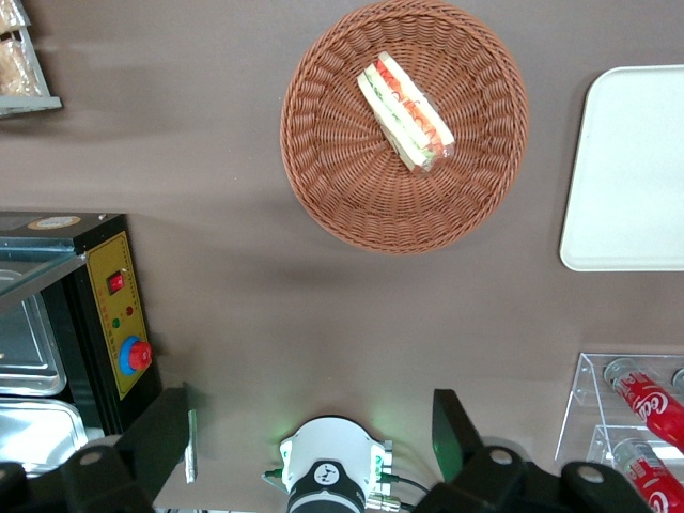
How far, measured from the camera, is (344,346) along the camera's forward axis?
674 millimetres

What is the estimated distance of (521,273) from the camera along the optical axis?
23.92 inches

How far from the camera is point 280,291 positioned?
0.642 meters

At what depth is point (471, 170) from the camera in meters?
0.543

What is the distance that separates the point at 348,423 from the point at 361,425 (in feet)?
0.142

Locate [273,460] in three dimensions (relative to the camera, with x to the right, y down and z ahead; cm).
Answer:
(-13.6, 37.3, 77.8)

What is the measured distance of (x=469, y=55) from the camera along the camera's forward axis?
0.477 meters

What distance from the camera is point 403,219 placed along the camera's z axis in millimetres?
570

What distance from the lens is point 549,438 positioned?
72.1 cm

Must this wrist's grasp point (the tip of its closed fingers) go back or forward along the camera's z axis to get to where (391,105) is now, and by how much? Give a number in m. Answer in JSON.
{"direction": "forward", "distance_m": 0.288}

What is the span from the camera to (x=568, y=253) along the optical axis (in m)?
0.589

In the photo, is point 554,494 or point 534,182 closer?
point 554,494

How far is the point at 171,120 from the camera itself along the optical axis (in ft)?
1.814

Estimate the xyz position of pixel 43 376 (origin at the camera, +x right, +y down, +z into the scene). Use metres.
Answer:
(-0.423, 0.161, 0.578)

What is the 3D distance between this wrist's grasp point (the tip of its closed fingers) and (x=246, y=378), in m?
0.587

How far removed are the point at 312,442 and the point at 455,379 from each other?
0.258m

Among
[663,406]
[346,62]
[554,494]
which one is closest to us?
[554,494]

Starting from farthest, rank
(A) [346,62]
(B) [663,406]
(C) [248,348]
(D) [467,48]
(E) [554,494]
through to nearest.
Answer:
(C) [248,348] > (B) [663,406] > (A) [346,62] > (D) [467,48] > (E) [554,494]

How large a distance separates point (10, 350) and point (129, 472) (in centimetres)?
61.6

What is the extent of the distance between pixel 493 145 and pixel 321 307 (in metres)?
0.337

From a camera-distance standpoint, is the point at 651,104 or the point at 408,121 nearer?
the point at 408,121

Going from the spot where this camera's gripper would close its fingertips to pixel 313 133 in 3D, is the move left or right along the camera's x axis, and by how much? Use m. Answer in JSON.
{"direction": "left", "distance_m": 0.028}

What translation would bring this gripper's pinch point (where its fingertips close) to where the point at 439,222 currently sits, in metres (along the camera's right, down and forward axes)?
(0.139, -0.105, 0.390)

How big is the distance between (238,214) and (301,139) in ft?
0.497

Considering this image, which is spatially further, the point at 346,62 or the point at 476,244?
the point at 476,244

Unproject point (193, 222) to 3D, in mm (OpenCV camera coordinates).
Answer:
(-221, -58, 607)

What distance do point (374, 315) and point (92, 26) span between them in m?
0.541
